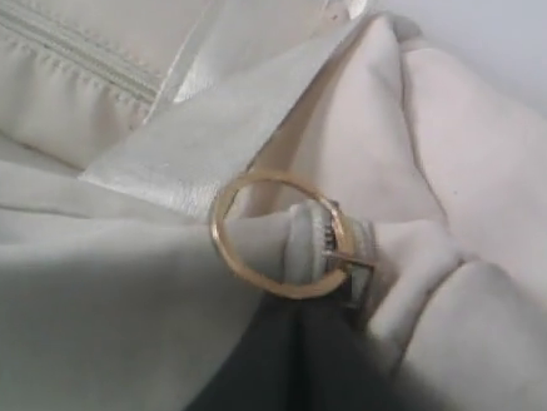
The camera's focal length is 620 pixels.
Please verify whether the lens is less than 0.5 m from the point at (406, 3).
yes
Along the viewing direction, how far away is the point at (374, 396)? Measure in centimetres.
8.0
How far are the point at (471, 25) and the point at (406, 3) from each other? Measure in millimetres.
32
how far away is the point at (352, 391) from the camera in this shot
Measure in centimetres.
8.1
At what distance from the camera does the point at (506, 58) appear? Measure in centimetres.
27.4
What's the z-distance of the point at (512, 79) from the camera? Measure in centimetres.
27.1
